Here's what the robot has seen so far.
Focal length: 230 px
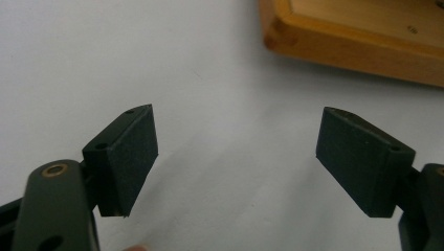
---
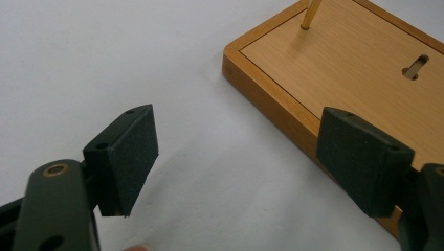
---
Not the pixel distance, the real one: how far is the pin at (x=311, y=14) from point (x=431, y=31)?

118mm or so.

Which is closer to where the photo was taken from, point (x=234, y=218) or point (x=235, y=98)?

point (x=234, y=218)

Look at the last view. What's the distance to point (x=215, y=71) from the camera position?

The camera is 155mm from point (x=215, y=71).

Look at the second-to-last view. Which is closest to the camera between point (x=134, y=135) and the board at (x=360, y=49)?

It's point (x=134, y=135).

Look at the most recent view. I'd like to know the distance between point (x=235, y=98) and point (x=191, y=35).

Looks like 63mm.

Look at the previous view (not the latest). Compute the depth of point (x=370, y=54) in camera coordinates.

120mm from the camera.

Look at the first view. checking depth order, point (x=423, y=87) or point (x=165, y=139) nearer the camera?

Point (x=165, y=139) is nearer the lens.

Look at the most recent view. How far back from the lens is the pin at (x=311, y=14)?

Close to 152mm.

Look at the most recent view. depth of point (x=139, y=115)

Estimated at 87mm.

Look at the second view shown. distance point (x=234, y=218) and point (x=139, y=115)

Somewhere around 67mm.

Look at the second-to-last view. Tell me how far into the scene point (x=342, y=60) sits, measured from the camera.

It's about 123mm away.

